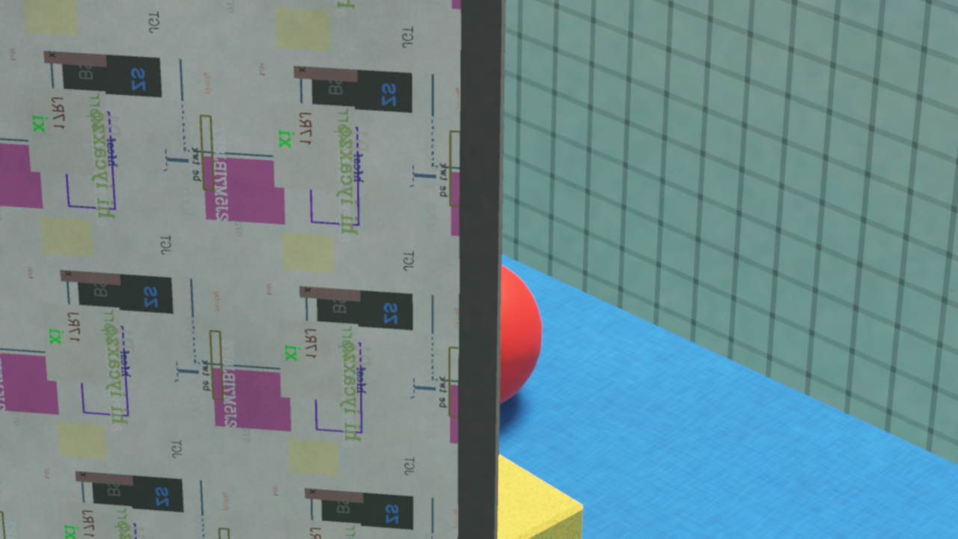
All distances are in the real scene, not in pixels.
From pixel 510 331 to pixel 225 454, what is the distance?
0.55 metres

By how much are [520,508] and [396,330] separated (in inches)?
19.21

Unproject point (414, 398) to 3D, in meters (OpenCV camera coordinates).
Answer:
(-0.015, 0.030, 0.672)

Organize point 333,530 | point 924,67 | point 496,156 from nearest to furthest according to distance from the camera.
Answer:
point 496,156 < point 333,530 < point 924,67

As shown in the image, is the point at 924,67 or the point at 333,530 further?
the point at 924,67

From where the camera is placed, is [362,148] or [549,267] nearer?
[362,148]

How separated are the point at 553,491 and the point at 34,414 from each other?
489 millimetres

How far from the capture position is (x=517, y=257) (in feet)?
6.10

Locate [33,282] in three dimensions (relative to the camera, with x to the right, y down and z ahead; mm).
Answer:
(-105, 3, 668)

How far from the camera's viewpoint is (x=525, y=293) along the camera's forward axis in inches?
49.14

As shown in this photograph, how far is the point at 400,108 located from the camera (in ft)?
2.08

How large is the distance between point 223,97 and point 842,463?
64.5 centimetres

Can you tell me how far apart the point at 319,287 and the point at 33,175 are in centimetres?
7.1

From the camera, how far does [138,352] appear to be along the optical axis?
0.68 metres

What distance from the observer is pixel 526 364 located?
1.24 metres

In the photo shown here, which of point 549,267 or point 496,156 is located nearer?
point 496,156

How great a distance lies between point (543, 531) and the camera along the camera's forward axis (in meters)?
1.13

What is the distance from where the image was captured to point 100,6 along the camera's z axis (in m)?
0.63

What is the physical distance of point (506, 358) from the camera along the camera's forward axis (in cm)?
123.2

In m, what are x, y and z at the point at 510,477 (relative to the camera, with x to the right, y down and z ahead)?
(0.013, 0.085, 1.162)

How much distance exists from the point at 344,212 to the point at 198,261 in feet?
0.12

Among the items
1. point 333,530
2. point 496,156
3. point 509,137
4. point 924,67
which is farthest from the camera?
point 509,137

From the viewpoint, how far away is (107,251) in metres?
0.66
